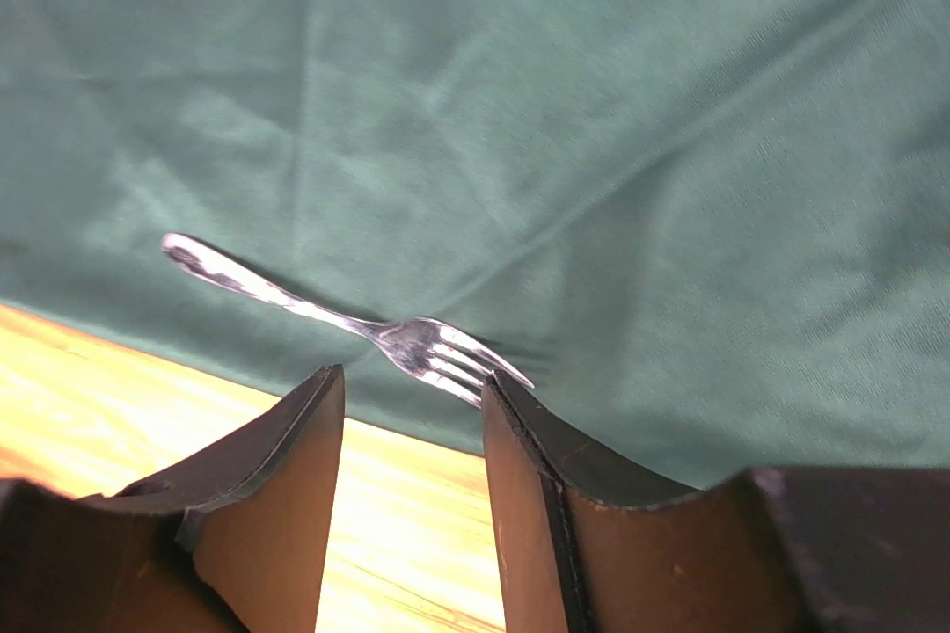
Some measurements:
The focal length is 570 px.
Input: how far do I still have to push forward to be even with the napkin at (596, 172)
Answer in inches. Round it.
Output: Around 3 inches.
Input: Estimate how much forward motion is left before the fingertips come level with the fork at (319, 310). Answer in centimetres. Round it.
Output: Around 6 centimetres.
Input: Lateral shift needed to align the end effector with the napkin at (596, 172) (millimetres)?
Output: 60 millimetres right.
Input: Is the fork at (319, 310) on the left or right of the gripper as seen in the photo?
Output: Left.
